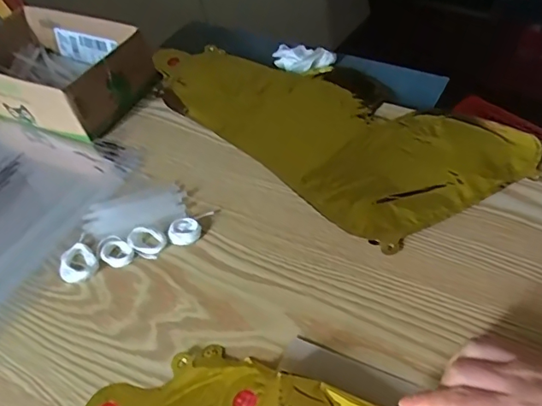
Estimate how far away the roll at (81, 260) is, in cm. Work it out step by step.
Edges: (60, 278), (93, 252)
Real span ≈ 3.5 cm
Span in pixels = √((93 - 60)² + (278 - 252)²) = 42 px
Focal length ≈ 500 px
Distance = focal length × real span / span in pixels = 500 × 3.5 / 42 = 41.7 cm
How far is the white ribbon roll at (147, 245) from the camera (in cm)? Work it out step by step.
Edges: (132, 230), (160, 251)
Real span ≈ 3.1 cm
Span in pixels = √((160 - 132)² + (251 - 230)²) = 35 px
Distance = focal length × real span / span in pixels = 500 × 3.1 / 35 = 44.3 cm
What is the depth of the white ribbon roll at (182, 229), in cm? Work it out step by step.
Edges: (167, 231), (201, 231)
Real span ≈ 3.1 cm
Span in pixels = 201 - 167 = 34 px
Distance = focal length × real span / span in pixels = 500 × 3.1 / 34 = 45.6 cm
